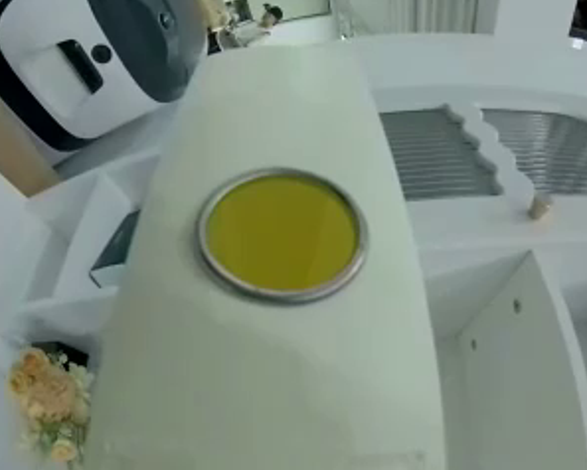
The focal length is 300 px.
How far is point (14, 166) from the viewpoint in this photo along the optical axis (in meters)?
0.57

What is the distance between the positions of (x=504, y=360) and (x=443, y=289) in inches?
4.67

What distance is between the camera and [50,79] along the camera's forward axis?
660mm

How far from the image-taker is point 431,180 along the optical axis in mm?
326

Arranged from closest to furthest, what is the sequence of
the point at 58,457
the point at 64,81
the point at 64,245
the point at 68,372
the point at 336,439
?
1. the point at 336,439
2. the point at 58,457
3. the point at 68,372
4. the point at 64,245
5. the point at 64,81

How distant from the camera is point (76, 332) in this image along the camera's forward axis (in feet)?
1.31

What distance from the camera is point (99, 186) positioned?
478 mm

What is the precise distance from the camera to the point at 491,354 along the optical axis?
0.33 meters

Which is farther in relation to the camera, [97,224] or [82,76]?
[82,76]

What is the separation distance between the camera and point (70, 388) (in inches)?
12.73

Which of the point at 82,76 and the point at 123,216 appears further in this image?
the point at 82,76

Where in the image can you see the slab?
(269, 415)

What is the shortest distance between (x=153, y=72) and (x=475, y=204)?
83.1cm

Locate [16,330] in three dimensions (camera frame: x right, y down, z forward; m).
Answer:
(-0.513, 0.146, 0.398)

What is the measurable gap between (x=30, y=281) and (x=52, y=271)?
0.176 ft

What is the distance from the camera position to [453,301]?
0.35m

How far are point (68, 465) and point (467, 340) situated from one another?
65.0 centimetres

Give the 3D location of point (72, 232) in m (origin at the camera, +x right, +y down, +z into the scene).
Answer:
(-0.489, -0.032, 0.576)
